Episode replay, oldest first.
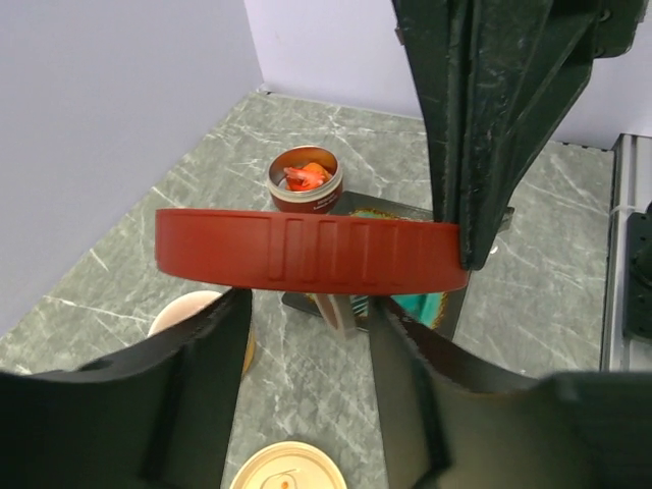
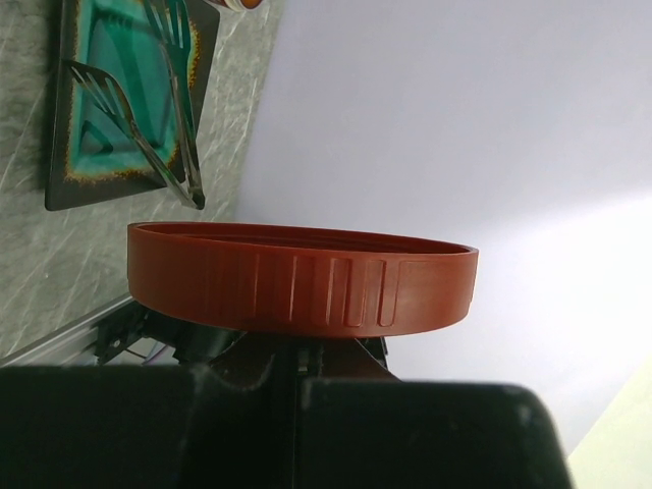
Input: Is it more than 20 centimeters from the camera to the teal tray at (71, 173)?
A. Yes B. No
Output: A
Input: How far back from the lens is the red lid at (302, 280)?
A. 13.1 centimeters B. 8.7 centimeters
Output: B
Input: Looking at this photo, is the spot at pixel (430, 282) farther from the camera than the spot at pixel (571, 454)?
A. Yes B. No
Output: B
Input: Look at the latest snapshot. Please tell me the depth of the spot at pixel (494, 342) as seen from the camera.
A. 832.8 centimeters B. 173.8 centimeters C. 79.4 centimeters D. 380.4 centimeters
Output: C
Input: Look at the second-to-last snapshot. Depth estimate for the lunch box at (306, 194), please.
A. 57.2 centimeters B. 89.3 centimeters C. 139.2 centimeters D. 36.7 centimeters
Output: A
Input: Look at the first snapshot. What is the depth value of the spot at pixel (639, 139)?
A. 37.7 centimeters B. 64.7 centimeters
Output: B
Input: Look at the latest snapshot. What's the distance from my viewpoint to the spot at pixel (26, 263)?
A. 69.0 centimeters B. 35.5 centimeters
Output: B
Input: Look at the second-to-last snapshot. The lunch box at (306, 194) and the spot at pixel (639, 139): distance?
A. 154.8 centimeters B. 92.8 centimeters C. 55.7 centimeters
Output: C
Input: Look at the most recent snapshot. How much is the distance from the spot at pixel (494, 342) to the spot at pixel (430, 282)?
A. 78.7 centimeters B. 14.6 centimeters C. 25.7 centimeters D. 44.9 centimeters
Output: A
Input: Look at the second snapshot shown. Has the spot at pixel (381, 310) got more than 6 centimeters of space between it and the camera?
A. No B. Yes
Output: B
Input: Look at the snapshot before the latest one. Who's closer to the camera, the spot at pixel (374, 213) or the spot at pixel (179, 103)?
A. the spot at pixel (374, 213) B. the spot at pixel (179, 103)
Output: A
